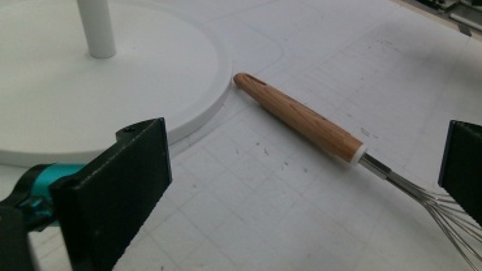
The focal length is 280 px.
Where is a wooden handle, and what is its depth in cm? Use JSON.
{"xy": [311, 124], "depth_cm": 20.6}
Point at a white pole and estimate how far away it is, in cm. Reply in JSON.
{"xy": [100, 25], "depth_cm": 20.7}
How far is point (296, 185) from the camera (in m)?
0.189
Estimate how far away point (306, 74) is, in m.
0.289
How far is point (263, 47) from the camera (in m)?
0.309
